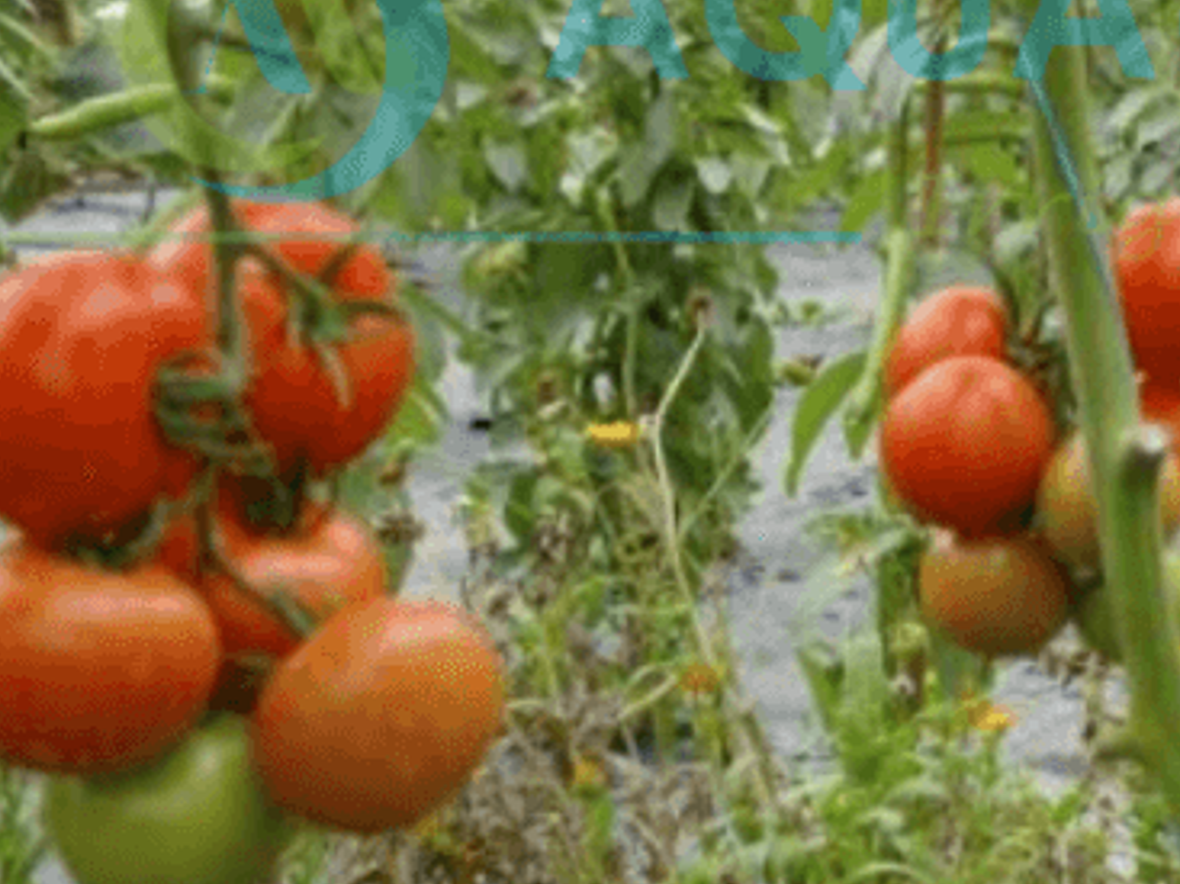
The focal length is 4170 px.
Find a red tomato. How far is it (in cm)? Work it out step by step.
Position in the image: (69, 393)
Opposite edges: (43, 538), (94, 252)
Size in the image = √((94 - 43)² + (538 - 252)²) = 291 px
True size ≈ 7.1 cm
Distance = focal length × true size / size in the image = 4170 × 7.1 / 291 = 101.7 cm
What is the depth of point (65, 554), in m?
1.041
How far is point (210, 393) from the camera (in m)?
1.010
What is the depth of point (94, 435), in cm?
101.3
